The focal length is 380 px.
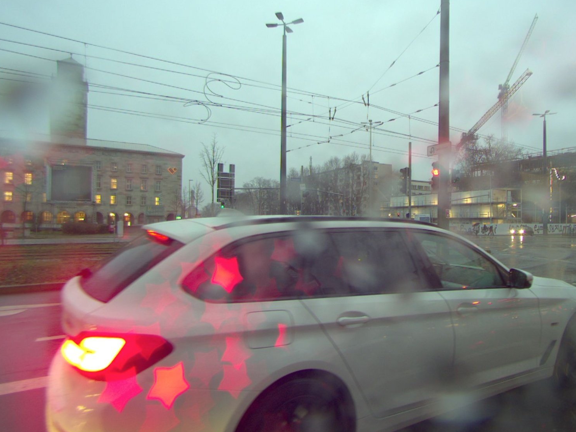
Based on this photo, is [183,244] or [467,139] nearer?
[183,244]

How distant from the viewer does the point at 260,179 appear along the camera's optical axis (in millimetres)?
2508

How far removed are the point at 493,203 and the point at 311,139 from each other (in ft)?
207

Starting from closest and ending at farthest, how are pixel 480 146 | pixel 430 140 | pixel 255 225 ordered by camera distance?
pixel 255 225 → pixel 480 146 → pixel 430 140

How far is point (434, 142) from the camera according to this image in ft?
48.6

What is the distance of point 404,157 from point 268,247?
14.1 m

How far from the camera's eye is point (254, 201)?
2.38m

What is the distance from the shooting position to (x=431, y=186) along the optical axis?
1494 cm

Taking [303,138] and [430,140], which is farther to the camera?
[303,138]

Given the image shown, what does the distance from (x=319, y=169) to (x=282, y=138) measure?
379 centimetres

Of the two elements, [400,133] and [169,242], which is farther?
[400,133]

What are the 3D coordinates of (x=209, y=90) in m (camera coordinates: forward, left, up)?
(2.04, 0.41, 0.63)

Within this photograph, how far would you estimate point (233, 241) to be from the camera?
2.19m

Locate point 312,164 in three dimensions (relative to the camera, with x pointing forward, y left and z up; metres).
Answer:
(23.69, -1.54, 3.09)

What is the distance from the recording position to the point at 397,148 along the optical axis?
15.3 meters

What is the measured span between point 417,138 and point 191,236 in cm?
1452

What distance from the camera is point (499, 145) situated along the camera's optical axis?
541 inches

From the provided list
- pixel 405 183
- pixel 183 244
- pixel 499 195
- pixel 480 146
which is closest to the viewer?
pixel 183 244

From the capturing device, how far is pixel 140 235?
2072 mm

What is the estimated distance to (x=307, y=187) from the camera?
78.1 ft

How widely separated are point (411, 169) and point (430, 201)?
149 centimetres

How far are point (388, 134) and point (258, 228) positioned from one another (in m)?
14.1

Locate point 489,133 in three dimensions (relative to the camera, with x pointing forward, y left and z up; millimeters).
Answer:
(13805, -7471, 2958)
